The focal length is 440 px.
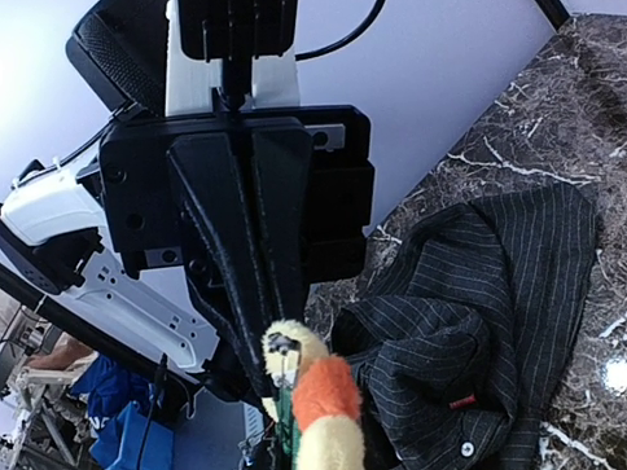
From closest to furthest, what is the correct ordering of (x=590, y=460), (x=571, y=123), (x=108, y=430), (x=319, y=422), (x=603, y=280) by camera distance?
(x=319, y=422) → (x=590, y=460) → (x=603, y=280) → (x=571, y=123) → (x=108, y=430)

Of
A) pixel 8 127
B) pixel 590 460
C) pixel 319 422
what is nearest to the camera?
pixel 319 422

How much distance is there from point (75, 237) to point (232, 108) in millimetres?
369

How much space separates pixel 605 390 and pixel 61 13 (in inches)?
31.42

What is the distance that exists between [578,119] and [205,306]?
1.711 feet

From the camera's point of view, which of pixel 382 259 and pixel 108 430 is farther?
pixel 108 430

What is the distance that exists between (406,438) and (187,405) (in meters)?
0.658

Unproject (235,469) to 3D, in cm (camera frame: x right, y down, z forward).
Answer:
(-11.8, 35.1, 59.7)

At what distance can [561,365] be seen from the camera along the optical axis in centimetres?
32.4

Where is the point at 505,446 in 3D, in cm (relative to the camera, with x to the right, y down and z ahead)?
(15.5, 17.1, 30.8)

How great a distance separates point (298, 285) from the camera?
0.368ft

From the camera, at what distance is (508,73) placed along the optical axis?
2.199 feet

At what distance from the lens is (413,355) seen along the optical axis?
0.998ft

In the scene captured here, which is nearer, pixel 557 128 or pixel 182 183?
pixel 182 183

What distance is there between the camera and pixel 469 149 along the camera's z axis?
633 mm

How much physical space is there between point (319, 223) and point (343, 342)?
1.090 feet

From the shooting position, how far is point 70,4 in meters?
0.529

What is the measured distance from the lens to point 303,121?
0.159m

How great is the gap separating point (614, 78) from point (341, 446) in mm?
596

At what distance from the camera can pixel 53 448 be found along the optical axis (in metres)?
3.053

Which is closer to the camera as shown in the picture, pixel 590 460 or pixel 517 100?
pixel 590 460

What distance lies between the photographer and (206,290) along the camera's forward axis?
152 mm

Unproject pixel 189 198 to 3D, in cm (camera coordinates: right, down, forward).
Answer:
(-3.5, -1.0, 12.4)
